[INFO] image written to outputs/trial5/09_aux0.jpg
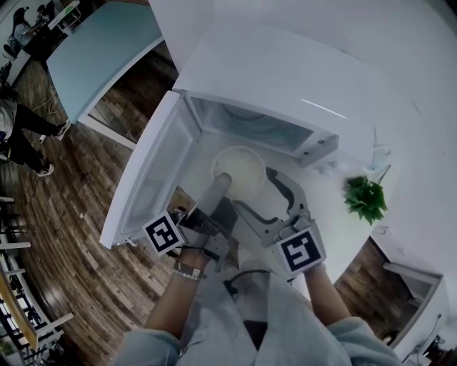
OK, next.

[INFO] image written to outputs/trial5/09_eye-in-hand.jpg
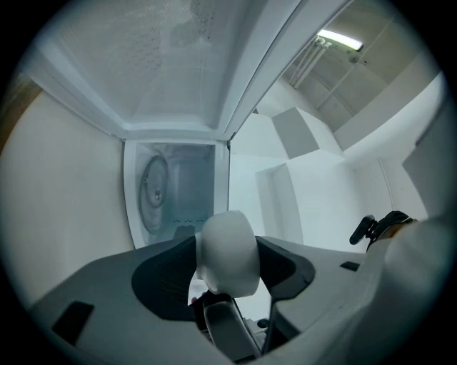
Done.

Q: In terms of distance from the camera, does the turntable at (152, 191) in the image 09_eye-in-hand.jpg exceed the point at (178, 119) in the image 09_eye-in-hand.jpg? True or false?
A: true
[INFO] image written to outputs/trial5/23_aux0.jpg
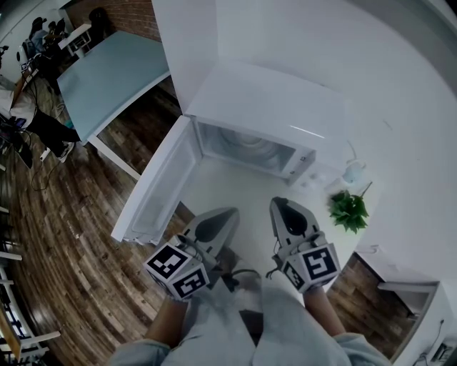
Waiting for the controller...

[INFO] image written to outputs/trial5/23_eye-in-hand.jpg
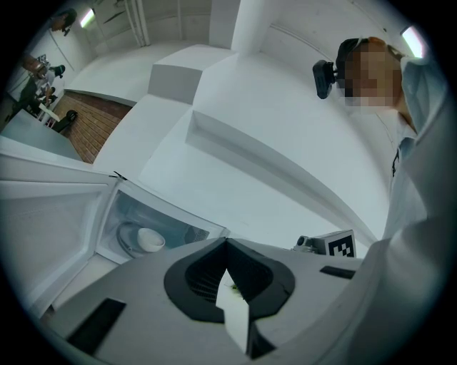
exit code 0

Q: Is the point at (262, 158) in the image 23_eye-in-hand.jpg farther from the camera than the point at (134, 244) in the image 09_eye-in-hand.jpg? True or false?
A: true
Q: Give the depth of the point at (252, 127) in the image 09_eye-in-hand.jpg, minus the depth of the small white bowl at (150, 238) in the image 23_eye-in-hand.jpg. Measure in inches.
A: 14.6 inches
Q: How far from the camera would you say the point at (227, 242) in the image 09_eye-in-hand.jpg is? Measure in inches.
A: 3.5 inches
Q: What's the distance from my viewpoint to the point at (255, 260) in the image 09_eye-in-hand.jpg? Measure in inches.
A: 3.3 inches
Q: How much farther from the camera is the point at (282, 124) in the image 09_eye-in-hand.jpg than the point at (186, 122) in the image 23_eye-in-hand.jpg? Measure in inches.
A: 4.6 inches
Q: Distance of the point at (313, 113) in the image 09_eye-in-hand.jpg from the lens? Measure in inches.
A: 51.1 inches
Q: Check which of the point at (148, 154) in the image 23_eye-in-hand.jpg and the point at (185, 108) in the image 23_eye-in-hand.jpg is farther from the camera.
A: the point at (185, 108) in the image 23_eye-in-hand.jpg
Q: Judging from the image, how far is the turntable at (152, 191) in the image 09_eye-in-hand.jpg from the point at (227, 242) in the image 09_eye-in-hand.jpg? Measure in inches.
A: 11.2 inches
